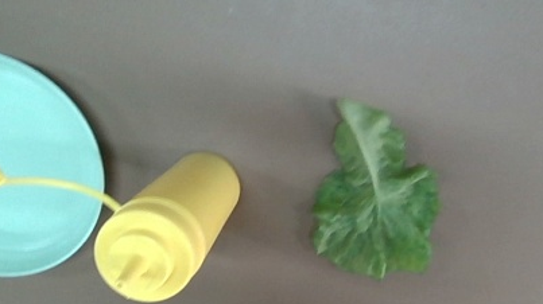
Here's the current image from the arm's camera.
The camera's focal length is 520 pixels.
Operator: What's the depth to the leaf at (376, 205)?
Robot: approx. 46.3 centimetres
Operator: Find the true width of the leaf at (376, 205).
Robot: approx. 10.8 centimetres
